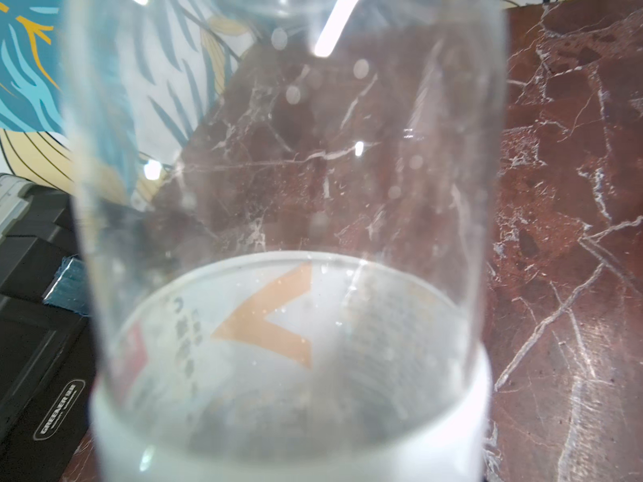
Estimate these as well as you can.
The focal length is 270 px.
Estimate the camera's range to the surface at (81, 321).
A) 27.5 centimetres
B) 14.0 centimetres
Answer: A
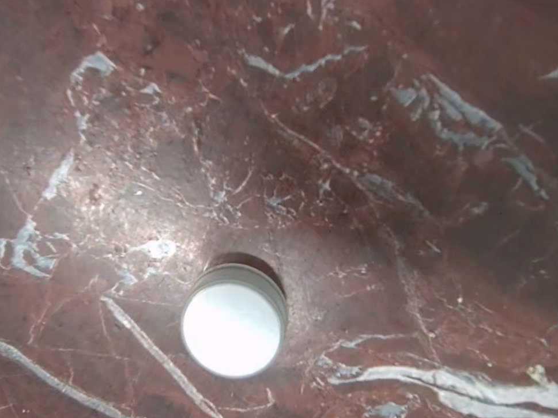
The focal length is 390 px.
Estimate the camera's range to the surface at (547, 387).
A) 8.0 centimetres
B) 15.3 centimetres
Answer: B
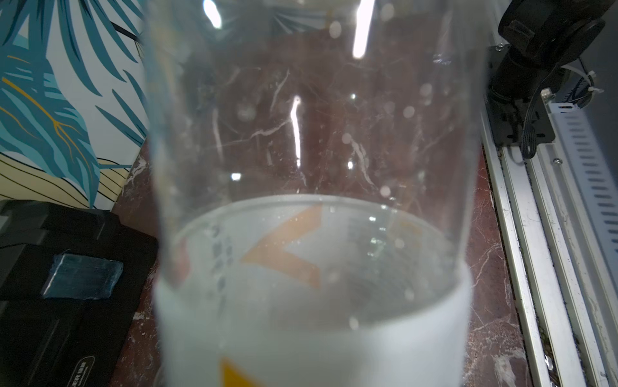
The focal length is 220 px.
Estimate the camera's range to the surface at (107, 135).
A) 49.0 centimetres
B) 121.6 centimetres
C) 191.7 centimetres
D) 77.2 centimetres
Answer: A
